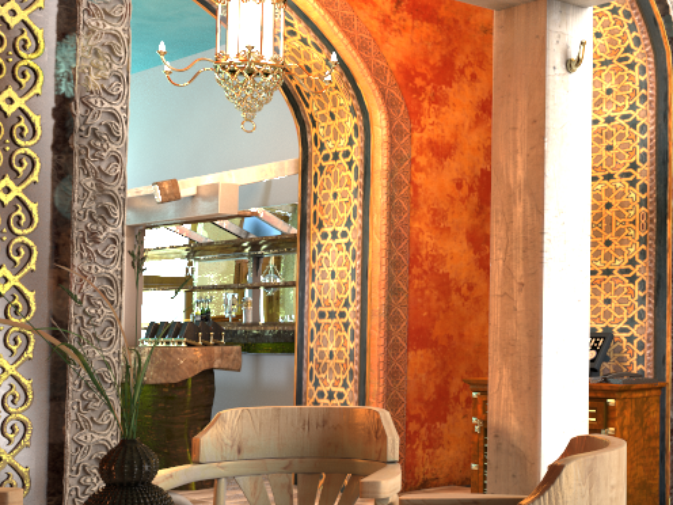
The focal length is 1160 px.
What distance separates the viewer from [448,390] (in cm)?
1018

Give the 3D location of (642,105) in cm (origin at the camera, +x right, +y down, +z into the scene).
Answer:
(196, -98, 740)

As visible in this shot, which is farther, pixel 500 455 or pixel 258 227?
pixel 258 227

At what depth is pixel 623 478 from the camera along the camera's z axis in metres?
2.39

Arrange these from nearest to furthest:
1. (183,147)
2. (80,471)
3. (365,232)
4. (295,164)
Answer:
(80,471) → (365,232) → (295,164) → (183,147)

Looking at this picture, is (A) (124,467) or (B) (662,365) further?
(B) (662,365)

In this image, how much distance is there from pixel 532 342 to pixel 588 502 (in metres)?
1.36

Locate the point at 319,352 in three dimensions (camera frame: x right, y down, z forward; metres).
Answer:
(-0.11, 0.87, 10.37)

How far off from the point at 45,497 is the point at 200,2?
6122 mm

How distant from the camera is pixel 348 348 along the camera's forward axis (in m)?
10.0

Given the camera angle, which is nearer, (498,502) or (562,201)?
(498,502)

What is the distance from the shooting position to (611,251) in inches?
298

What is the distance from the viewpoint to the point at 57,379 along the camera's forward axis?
16.3 feet

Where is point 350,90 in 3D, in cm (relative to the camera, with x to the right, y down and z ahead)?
(12, -135, 995)

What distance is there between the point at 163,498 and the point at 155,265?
37.8 ft

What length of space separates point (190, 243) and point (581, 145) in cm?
936

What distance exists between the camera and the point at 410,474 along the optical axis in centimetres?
991

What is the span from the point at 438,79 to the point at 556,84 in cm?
668

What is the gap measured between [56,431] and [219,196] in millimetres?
5175

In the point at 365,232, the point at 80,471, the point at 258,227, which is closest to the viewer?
the point at 80,471

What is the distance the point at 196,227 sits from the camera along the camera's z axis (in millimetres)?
13418

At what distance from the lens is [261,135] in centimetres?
1251

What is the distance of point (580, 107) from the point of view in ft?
12.1
